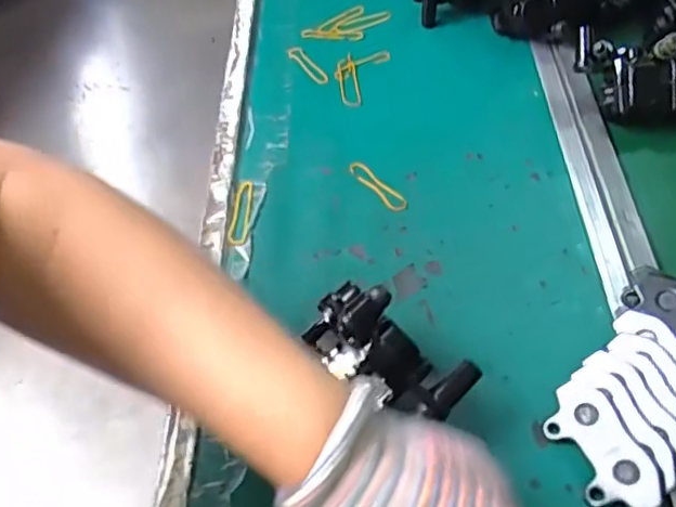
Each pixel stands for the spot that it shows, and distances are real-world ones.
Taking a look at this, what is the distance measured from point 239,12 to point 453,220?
0.33 m

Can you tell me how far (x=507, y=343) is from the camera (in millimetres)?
412

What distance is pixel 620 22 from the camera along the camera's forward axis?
62.8 cm

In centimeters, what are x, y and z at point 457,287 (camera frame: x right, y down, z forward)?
(8.2, 2.3, 43.8)

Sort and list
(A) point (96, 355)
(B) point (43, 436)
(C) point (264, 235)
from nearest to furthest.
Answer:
(A) point (96, 355) → (C) point (264, 235) → (B) point (43, 436)

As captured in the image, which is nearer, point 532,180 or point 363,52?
point 532,180

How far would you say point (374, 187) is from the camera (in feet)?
1.60

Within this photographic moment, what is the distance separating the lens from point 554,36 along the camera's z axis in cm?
59.0

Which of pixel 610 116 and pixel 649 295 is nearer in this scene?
pixel 649 295

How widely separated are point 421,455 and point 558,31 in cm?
46.5

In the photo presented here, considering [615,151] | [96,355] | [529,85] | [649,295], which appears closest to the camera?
[96,355]

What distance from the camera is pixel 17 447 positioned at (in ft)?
3.78

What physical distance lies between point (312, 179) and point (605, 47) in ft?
0.85

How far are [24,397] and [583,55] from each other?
3.673 feet

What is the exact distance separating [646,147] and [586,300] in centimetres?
17.0

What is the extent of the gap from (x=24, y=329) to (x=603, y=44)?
1.554ft

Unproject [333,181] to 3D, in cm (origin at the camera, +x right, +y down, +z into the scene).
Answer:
(-0.4, -5.7, 49.9)

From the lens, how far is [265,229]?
0.47m

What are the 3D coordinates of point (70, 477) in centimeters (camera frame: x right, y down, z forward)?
(-48.8, 40.9, 112.2)

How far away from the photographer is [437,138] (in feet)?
1.74

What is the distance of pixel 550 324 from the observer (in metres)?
0.42

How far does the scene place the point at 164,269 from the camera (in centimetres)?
25.3

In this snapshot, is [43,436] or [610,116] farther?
[43,436]
